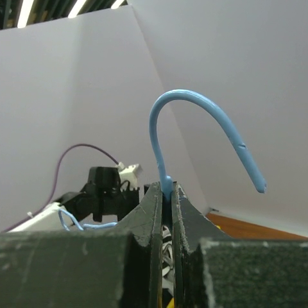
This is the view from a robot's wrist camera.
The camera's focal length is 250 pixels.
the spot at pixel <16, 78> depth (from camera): 770 mm
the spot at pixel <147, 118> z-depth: 1002 mm
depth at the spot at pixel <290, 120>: 683 mm
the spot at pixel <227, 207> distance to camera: 1070 mm
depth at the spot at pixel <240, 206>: 1002 mm
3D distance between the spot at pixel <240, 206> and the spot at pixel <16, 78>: 906 mm
